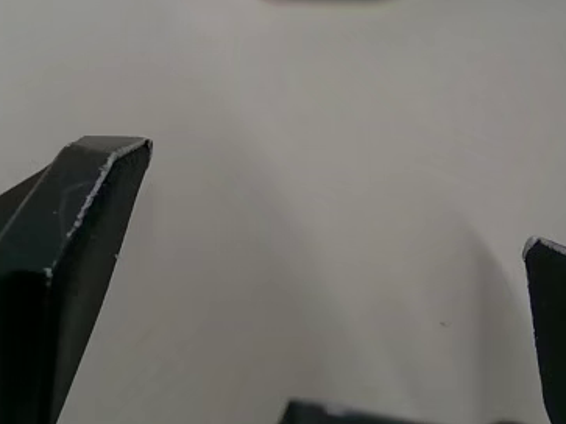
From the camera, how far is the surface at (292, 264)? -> approx. 0.12 metres
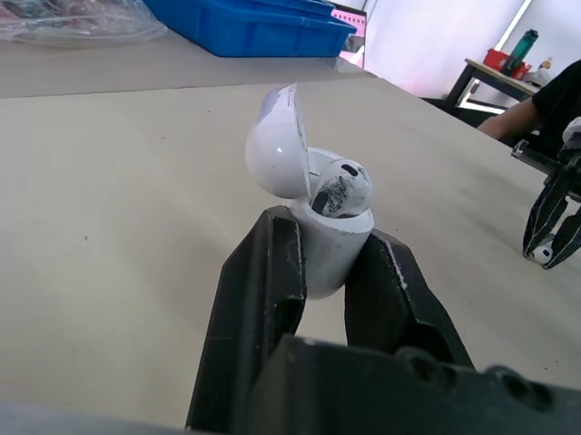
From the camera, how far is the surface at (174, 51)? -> approx. 0.42 metres
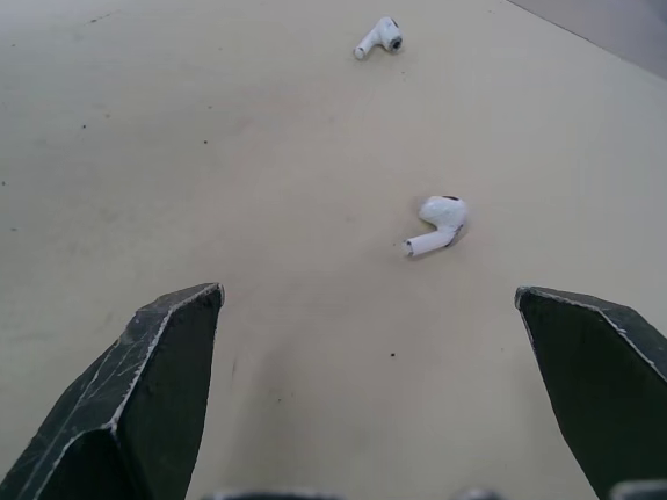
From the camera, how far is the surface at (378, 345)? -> approx. 0.13 metres
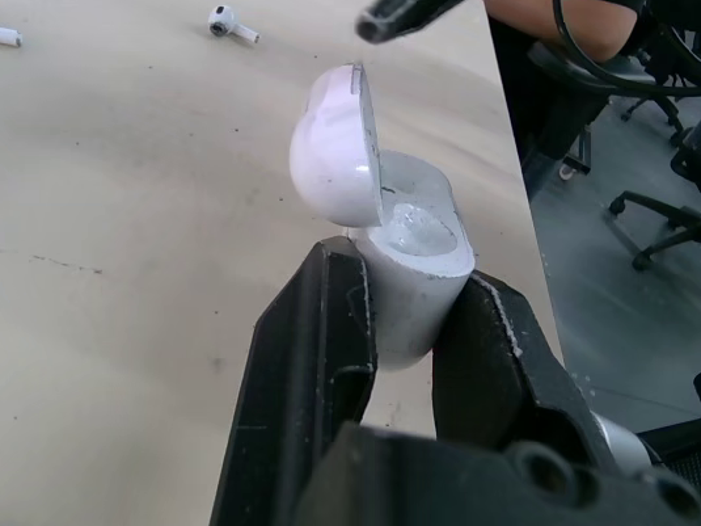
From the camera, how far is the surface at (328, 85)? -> approx. 0.08 metres
